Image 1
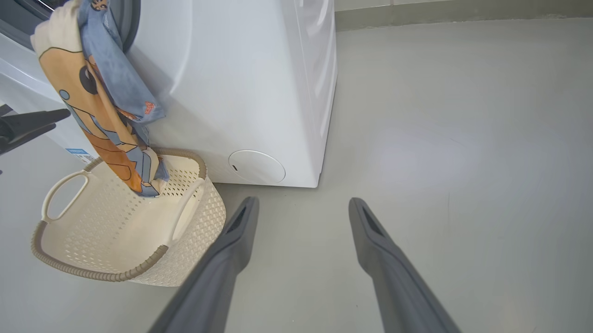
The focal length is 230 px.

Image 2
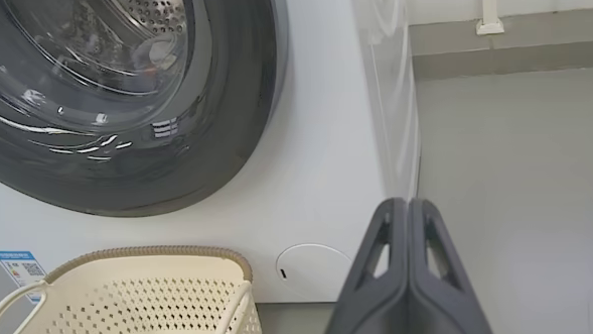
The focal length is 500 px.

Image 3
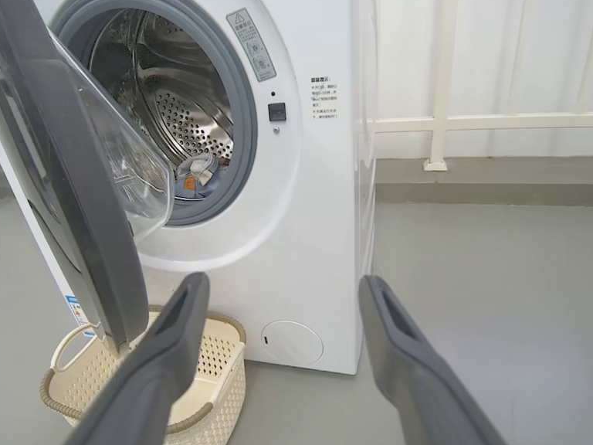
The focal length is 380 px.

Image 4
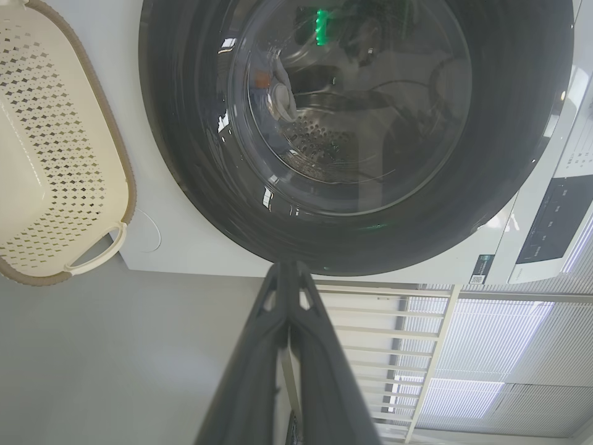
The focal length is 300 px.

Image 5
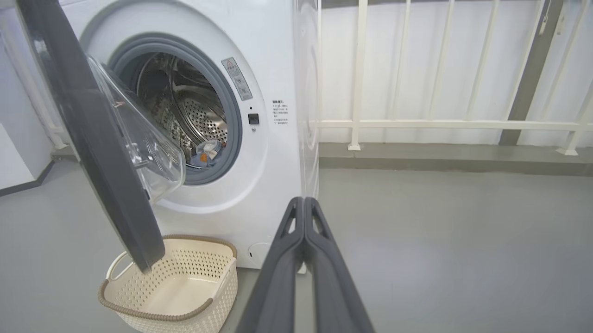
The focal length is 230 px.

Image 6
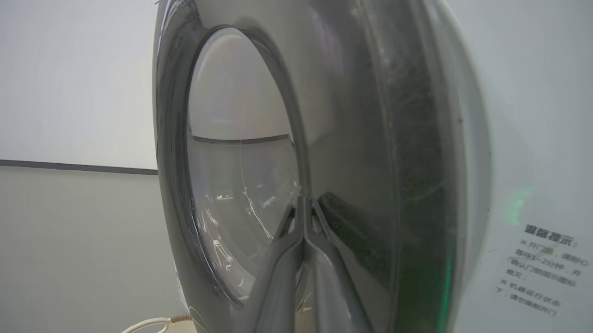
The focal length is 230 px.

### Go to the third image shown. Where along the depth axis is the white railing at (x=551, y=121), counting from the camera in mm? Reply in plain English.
Roughly 1120 mm.

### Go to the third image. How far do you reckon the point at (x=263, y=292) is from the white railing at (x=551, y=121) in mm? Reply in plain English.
Best guess: 1023 mm.

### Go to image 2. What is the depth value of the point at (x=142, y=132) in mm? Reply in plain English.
Depth: 563 mm.

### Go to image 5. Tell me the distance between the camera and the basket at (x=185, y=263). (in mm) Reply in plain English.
643 mm or so.

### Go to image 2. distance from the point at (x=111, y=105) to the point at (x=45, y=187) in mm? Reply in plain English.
That's roughly 113 mm.

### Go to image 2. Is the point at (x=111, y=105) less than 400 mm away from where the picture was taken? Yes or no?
no

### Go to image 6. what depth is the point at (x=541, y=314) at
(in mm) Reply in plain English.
Depth: 101 mm.

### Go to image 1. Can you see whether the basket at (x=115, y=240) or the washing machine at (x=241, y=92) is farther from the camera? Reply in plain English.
The basket is the farther one.

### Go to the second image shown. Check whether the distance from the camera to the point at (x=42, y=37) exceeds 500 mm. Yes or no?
yes

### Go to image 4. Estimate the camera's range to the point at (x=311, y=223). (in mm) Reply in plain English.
About 437 mm from the camera.

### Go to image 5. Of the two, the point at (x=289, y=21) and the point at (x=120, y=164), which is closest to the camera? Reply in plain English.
Should be the point at (x=120, y=164).

